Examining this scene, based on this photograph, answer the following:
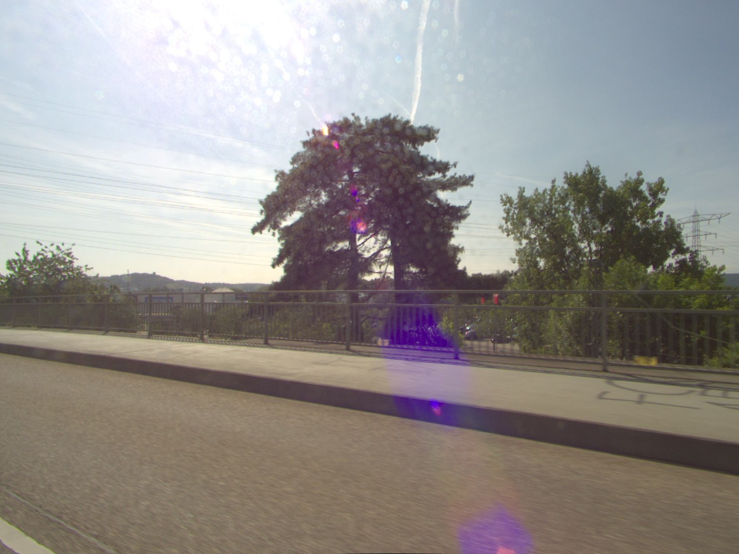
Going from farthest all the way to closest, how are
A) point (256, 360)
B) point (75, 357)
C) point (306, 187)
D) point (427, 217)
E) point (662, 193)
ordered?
point (662, 193)
point (427, 217)
point (306, 187)
point (75, 357)
point (256, 360)

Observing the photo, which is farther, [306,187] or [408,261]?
[408,261]

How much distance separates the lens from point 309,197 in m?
18.4

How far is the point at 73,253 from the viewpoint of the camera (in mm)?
39036

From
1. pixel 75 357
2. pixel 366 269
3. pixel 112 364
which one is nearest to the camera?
pixel 112 364

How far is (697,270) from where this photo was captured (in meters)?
37.8

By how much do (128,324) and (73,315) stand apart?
3657 mm

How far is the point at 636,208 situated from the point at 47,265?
48223 mm

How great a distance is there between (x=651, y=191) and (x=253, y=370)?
3674 centimetres

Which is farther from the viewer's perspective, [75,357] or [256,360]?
[75,357]

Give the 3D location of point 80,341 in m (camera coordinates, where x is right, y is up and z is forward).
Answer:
(-7.41, -1.60, 12.02)

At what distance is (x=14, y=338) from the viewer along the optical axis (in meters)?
12.8

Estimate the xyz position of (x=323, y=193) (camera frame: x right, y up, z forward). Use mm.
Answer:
(-1891, 3321, 18990)

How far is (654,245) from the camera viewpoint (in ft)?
115

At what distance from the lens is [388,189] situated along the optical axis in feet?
48.5

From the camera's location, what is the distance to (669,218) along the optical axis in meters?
39.8

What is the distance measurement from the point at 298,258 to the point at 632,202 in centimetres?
3134

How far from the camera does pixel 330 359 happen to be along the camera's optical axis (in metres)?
8.23

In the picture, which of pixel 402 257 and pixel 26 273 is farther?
pixel 26 273

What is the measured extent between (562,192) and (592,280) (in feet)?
74.1

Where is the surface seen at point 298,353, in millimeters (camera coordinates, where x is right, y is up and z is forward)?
(-1409, -1475, 9081)

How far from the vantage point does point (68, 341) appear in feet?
38.9

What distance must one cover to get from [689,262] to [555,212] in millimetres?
11738
